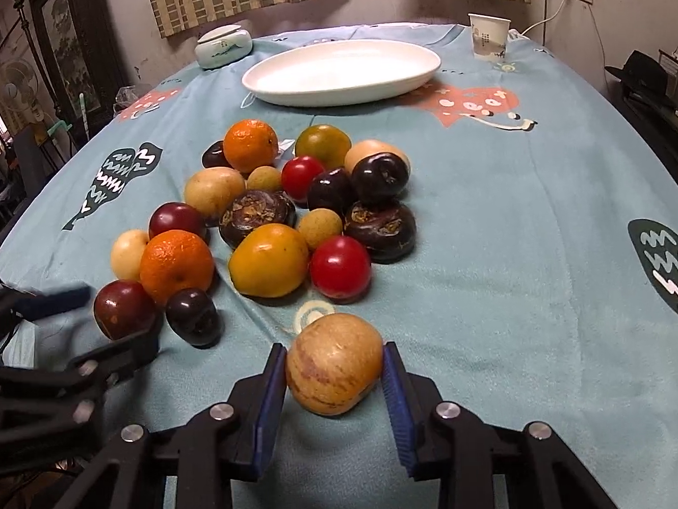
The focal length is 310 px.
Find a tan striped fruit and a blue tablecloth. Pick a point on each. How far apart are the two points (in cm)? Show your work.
Tan striped fruit: at (334, 369), depth ≈ 10.0 cm
Blue tablecloth: at (519, 246), depth ≈ 16.3 cm
Gap across the image ≈ 11.9 cm
Depth gap = 16.3 − 10.0 = 6.3 cm
Distance = √(gap across the image² + depth gap²) = √(11.9² + 6.3²) = 13.5 cm
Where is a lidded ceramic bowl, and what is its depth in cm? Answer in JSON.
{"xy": [224, 45], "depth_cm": 52.4}
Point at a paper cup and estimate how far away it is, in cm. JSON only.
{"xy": [489, 36], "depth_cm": 35.0}
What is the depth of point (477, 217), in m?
0.182
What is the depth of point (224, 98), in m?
0.392
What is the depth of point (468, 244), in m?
0.170
